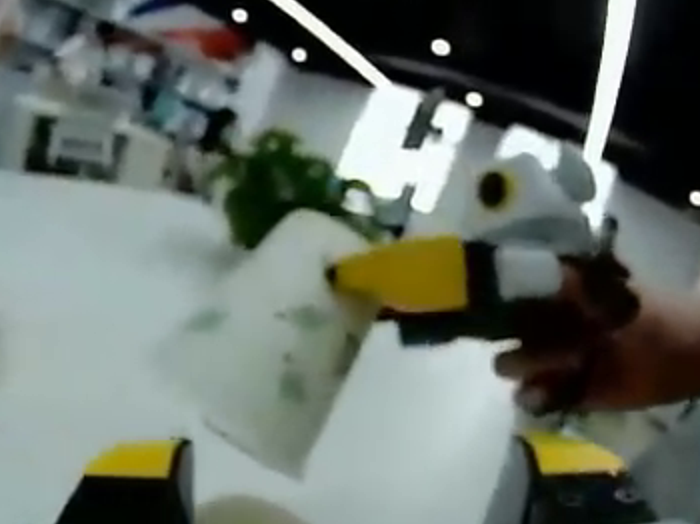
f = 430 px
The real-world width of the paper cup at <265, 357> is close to 5.2 centimetres.
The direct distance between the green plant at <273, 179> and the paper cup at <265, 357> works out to 66.6 centimetres.
